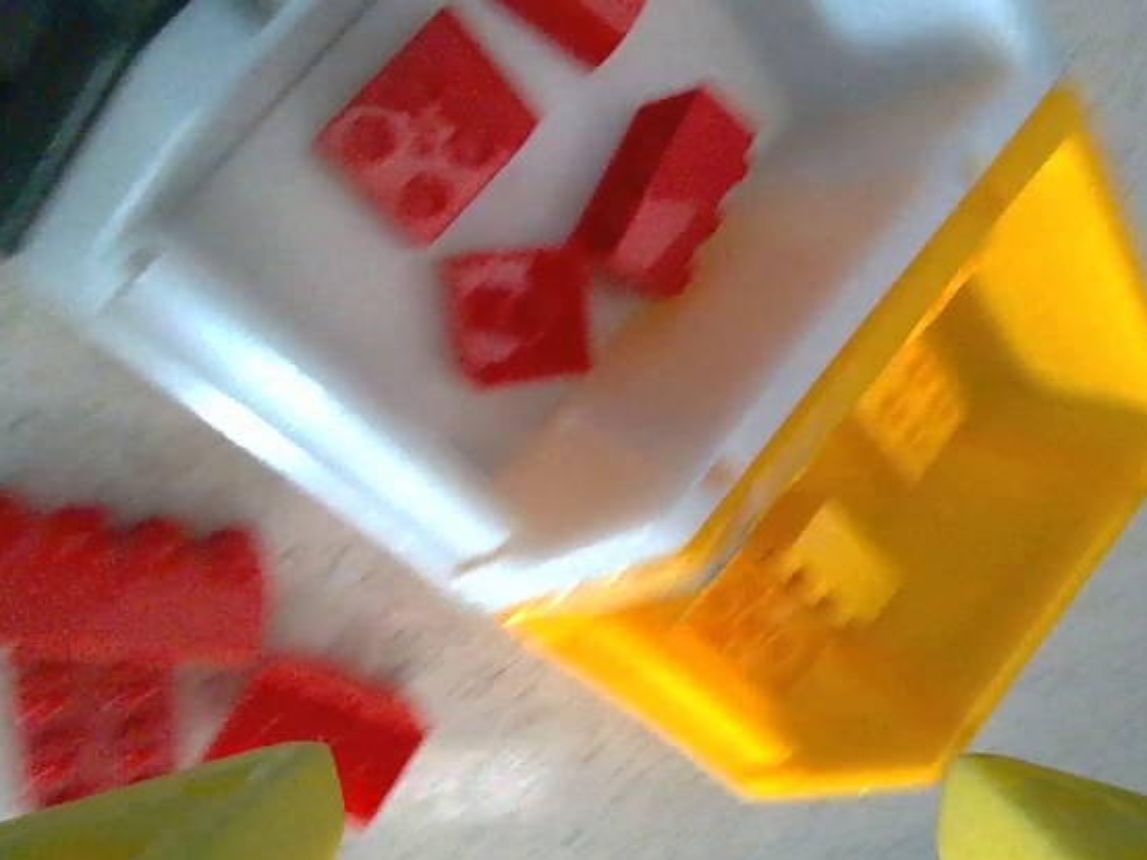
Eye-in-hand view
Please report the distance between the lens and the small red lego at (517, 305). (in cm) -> 19.6 centimetres.
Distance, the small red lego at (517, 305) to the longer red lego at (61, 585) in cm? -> 11.4 centimetres.
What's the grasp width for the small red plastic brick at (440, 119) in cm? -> 4.1 centimetres.
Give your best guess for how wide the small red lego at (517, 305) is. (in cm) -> 3.4 centimetres.
